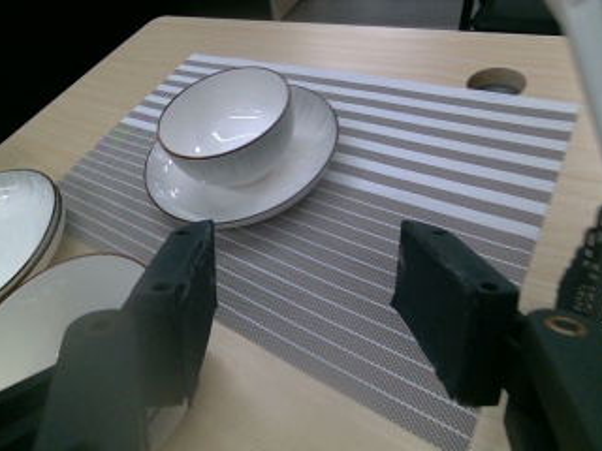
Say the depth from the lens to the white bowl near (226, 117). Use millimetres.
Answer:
355
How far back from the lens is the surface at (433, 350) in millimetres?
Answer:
88
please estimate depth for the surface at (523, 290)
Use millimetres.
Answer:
268
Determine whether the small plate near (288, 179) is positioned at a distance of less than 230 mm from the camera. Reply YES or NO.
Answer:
NO
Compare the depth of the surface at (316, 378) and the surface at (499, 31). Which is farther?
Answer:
surface at (499, 31)
